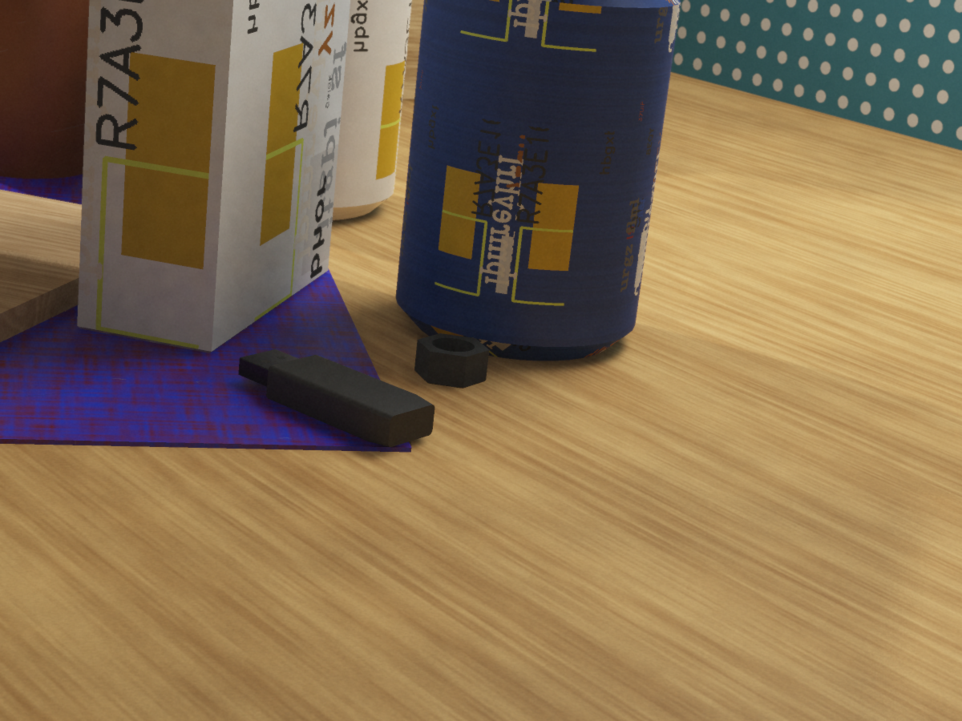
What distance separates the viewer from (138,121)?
43.5 cm

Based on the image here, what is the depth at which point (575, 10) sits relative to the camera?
17.29 inches

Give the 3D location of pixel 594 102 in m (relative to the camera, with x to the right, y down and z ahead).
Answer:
(0.028, -0.065, 0.448)

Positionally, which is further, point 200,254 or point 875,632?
point 200,254

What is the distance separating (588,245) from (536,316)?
0.074 feet

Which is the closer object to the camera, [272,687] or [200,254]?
[272,687]

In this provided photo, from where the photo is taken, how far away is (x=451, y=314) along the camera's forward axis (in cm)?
46.9

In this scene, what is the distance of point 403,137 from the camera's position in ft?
2.415

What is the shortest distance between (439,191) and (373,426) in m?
0.088

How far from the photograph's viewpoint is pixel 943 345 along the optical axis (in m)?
0.530

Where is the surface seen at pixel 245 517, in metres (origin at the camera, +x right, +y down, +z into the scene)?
(-0.047, 0.031, 0.359)

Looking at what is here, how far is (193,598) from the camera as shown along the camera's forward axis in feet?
1.058

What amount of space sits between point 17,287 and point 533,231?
0.133 metres

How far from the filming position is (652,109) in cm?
46.2

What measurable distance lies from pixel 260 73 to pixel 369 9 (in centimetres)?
12.6

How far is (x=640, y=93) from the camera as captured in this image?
1.495 feet

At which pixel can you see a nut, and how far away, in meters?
[451,360], 0.445 meters

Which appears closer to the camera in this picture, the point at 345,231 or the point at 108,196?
the point at 108,196
